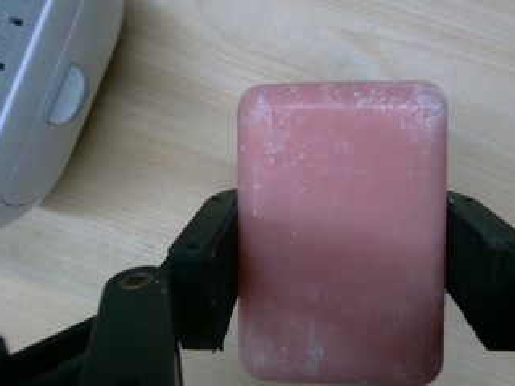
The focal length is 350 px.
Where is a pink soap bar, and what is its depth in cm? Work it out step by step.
Location: (343, 140)
Edge pixels: (240, 233), (444, 233)
Apparent size = 444 - 240 = 204 px
Physical size ≈ 4.9 cm
Depth = focal length * physical size / apparent size = 350 * 4.9 / 204 = 8.4 cm
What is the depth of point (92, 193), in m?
0.156
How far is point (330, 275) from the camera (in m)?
0.083
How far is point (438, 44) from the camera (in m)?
0.151
